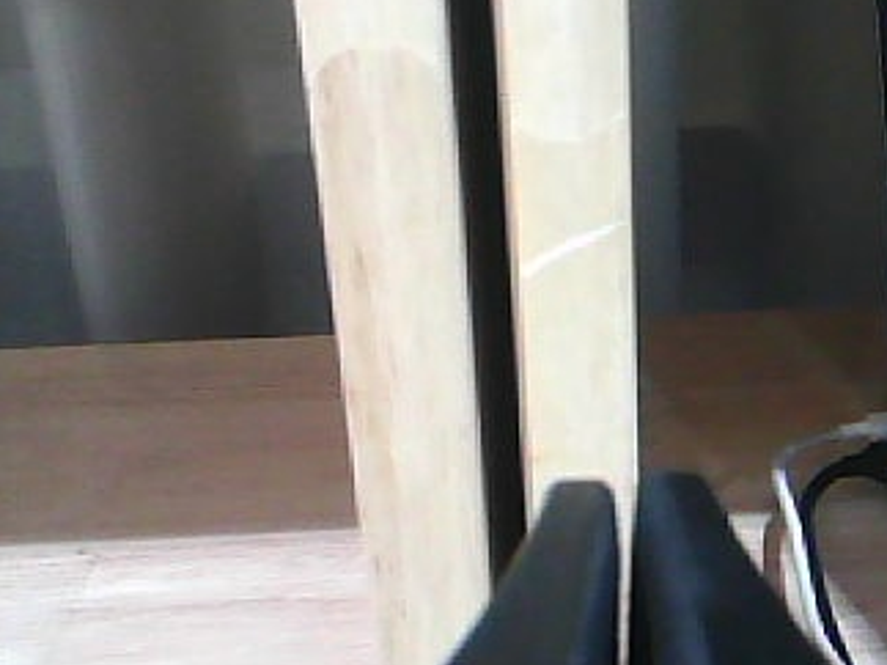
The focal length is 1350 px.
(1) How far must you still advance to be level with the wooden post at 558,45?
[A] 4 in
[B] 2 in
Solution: B
